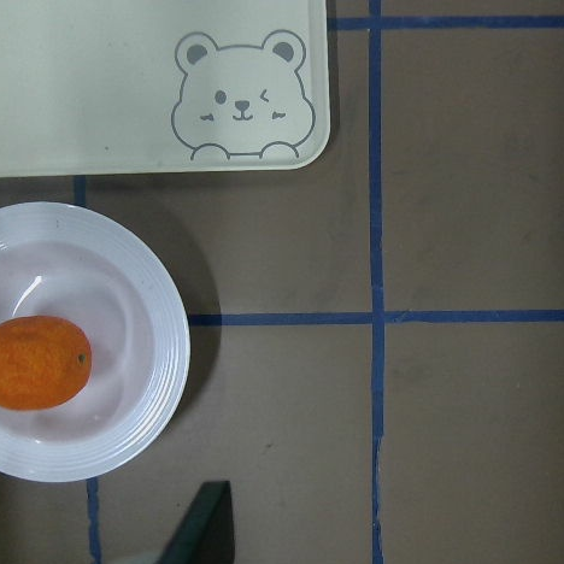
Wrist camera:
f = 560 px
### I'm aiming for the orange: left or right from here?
Left

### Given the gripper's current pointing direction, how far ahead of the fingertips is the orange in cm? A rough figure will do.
24 cm

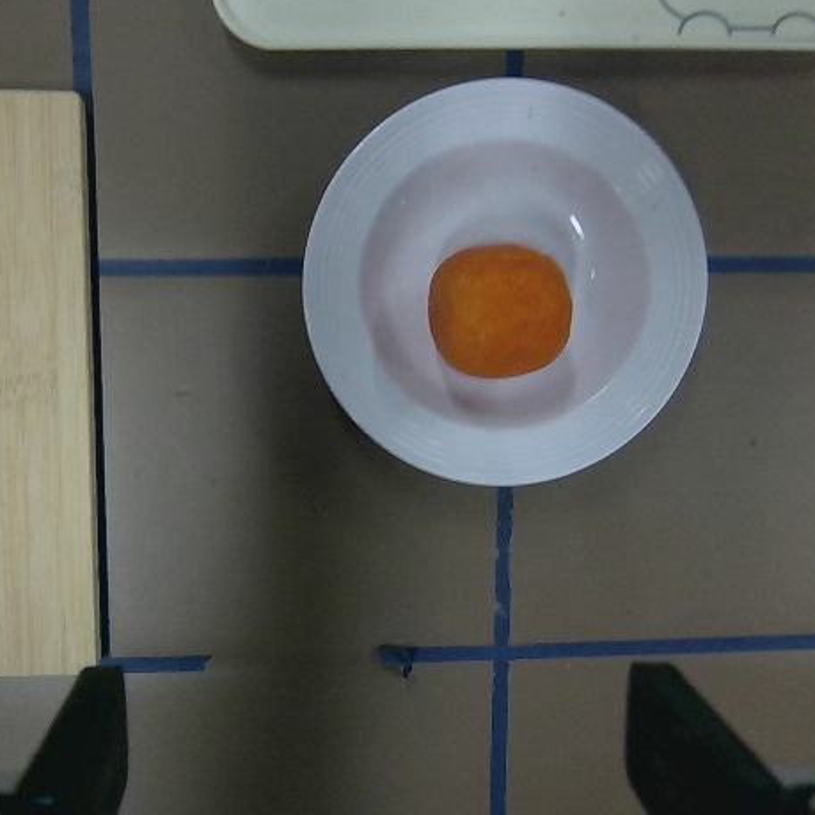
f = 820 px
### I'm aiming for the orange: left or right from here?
Right

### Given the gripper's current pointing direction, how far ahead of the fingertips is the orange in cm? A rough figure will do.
26 cm

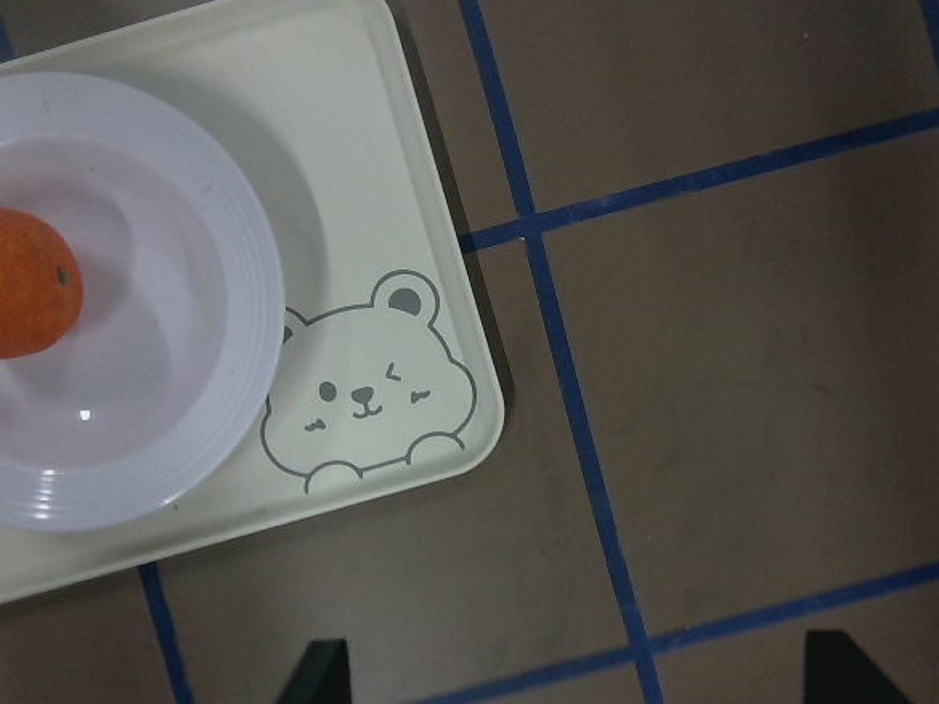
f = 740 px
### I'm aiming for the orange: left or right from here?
Left

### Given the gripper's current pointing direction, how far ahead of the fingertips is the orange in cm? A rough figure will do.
19 cm

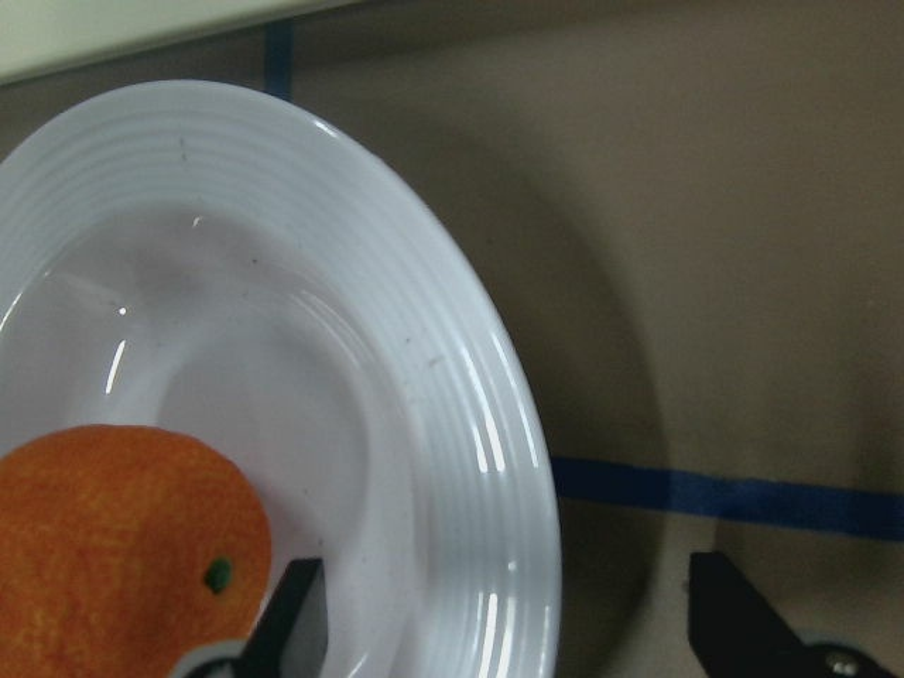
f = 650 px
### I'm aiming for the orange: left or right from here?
Left

